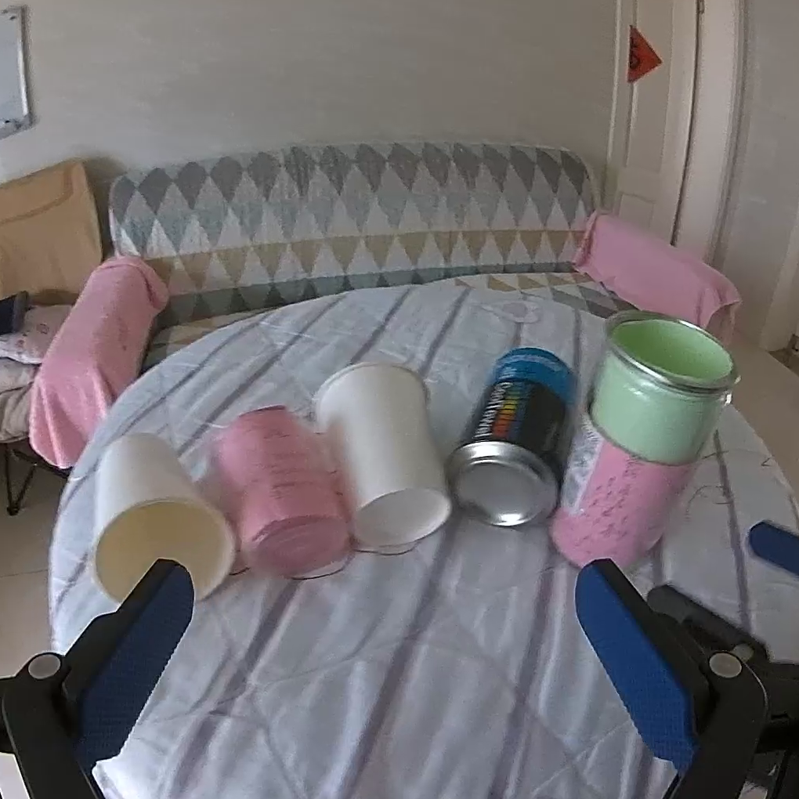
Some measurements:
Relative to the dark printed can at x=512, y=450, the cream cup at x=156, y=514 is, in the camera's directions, 17 centimetres to the left, 3 centimetres down and 4 centimetres back.
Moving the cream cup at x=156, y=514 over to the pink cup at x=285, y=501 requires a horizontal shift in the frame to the right.
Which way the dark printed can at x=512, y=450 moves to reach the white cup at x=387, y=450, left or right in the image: left.
